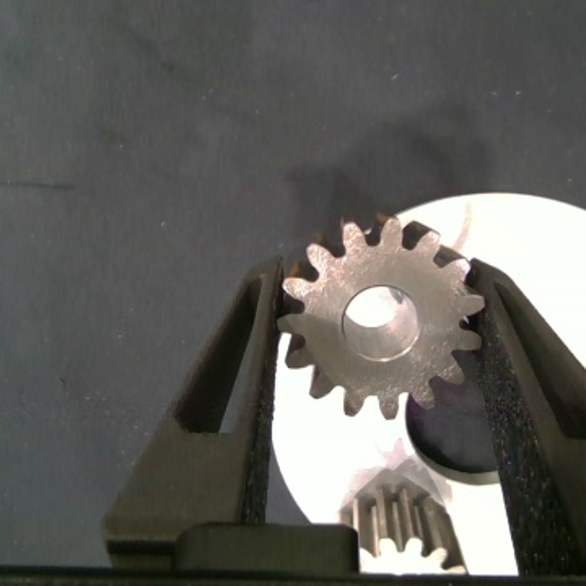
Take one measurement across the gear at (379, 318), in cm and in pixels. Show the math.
Real size ≈ 3.8 cm
Endpoints: (373, 395), (389, 216)
Apparent size = √((389 − 373)² + (395 − 216)²) = 180 px
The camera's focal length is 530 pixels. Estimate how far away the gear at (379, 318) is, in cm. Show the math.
Distance = focal length × real size / apparent size = 530 × 3.8 / 180 = 11.2 cm
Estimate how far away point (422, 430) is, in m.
0.18
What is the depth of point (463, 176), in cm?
16.3
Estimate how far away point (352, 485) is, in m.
0.18
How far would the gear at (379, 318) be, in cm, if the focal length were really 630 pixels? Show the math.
Distance = focal length × real size / apparent size = 630 × 3.8 / 180 = 13.3 cm
